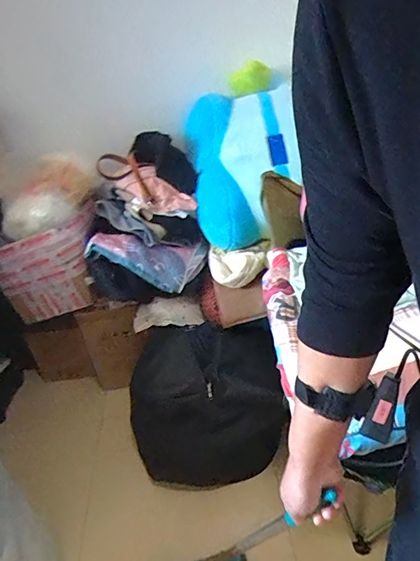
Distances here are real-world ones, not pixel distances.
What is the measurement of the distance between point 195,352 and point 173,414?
0.184m

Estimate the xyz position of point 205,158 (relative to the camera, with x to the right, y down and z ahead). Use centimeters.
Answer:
(-1.5, -39.3, 129.4)

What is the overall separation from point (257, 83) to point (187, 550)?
1.398 m

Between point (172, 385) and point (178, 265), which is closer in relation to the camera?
point (172, 385)

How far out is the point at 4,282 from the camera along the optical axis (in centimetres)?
125.8

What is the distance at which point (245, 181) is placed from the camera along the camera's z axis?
4.027ft

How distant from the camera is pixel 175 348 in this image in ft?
3.883

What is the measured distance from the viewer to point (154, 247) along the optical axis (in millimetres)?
1257

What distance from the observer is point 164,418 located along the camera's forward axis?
1.127m

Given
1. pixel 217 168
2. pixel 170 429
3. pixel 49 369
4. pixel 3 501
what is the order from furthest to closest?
pixel 49 369 → pixel 217 168 → pixel 170 429 → pixel 3 501

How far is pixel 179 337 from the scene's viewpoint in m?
1.198

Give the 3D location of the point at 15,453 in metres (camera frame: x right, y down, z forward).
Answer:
(-0.647, 0.575, 1.333)

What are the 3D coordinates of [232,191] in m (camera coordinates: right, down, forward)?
(0.068, -0.273, 1.232)

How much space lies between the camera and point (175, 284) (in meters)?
1.271

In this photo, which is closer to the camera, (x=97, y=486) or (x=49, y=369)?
(x=97, y=486)

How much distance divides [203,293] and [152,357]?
10.94 inches

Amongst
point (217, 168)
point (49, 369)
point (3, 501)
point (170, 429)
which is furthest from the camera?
point (49, 369)

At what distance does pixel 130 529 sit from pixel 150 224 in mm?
900

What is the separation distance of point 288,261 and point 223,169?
400 millimetres

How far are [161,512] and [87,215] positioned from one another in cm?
92.8

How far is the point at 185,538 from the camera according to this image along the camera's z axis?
114.1 centimetres

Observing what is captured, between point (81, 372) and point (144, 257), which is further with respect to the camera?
point (81, 372)

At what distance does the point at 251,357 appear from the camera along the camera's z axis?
1.172 m
